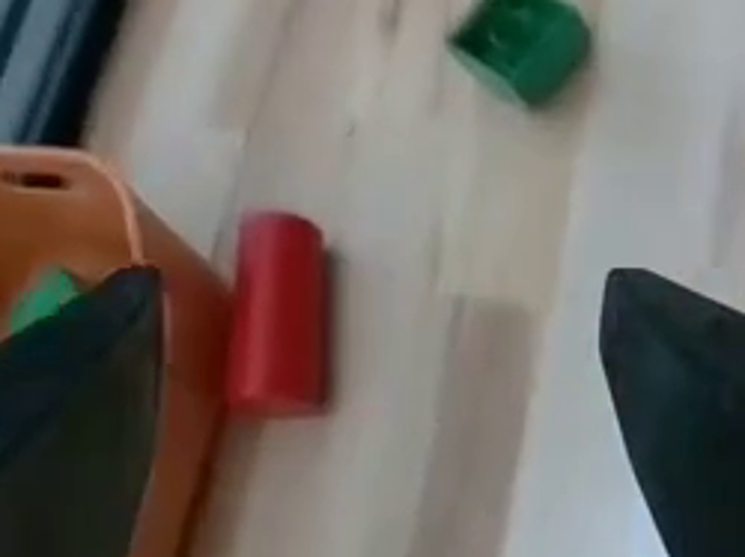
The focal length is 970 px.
For a person facing the camera, which one is on their right, the red block located at (275,311) or the green block located at (520,40)? -> The red block
Is it wrong to say that the red block located at (275,311) sits left of the green block located at (520,40) from the camera's point of view? -> No
If the robot collected items in top-down order as shown in the photo, which of the red block located at (275,311) or the green block located at (520,40) would be collected later? -> The red block
Scanning the photo bottom row first and moving up, which gets encountered later, the red block located at (275,311) or the green block located at (520,40)? -> The green block
